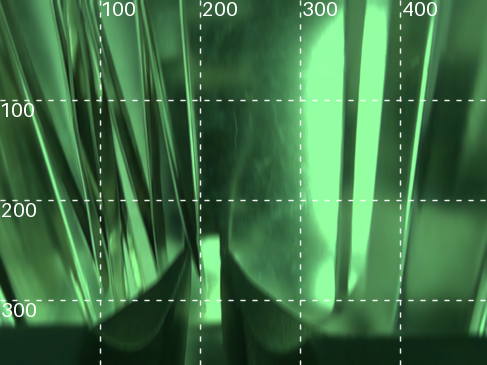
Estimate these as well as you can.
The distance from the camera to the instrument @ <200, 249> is 154 mm.
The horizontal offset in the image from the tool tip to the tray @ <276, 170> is 27 mm to the right.
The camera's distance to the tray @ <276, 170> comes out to 139 mm.
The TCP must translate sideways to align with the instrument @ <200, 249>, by 2 mm to the left.
